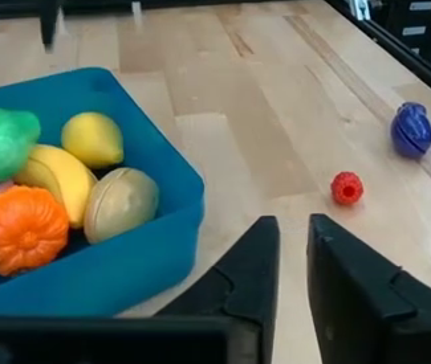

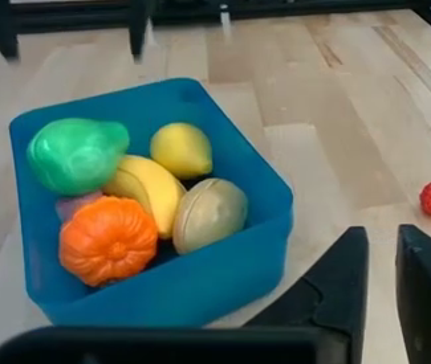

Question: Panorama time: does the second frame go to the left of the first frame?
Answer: yes

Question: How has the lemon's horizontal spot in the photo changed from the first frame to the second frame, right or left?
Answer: right

